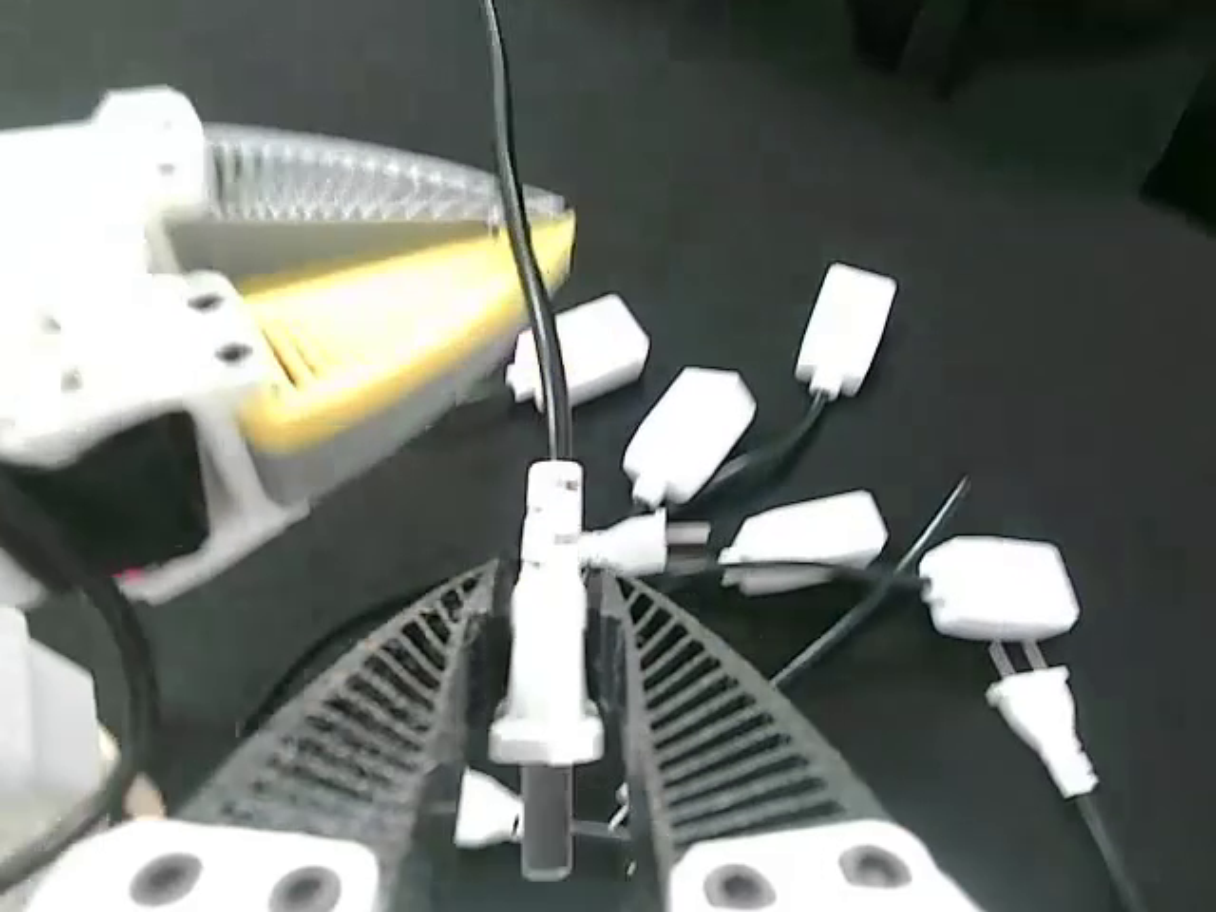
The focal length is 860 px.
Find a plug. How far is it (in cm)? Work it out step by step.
Location: (842, 337)
Edge pixels: (810, 321), (879, 344)
Size in the image = √((879 - 810)² + (344 - 321)²) = 73 px
Actual size ≈ 2.9 cm
Depth = focal length · actual size / size in the image = 860 · 2.9 / 73 = 34.2 cm
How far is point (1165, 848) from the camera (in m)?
0.275
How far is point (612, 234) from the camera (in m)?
0.388
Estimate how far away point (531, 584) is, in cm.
12.2
